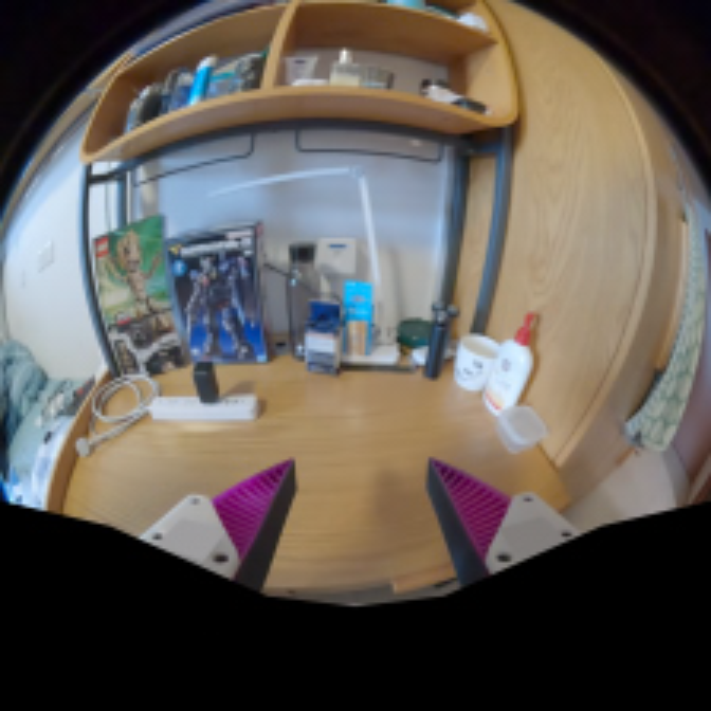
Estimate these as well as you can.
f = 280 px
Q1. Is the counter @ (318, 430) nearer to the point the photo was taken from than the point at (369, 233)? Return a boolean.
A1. true

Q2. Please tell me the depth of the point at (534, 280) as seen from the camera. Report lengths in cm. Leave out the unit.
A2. 41

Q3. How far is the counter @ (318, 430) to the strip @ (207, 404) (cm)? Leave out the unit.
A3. 21

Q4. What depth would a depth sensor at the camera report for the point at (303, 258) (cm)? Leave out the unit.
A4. 51

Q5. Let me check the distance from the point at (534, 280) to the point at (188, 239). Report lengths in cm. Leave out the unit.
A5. 64

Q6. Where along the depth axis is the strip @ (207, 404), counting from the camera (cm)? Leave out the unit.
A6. 44

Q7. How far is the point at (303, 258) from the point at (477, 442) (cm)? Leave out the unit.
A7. 47

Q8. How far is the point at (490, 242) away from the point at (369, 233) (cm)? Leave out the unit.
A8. 25

